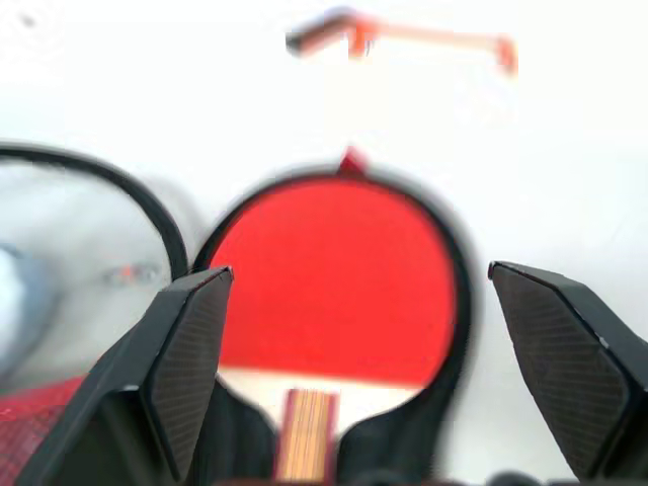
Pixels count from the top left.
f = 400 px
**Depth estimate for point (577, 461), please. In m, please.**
0.070 meters

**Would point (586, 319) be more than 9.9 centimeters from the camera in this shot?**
nope

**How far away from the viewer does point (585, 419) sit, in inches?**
2.7 inches

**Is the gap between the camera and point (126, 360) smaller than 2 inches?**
nope

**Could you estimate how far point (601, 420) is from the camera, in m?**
0.064 meters

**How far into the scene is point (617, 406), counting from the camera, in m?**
0.061 meters

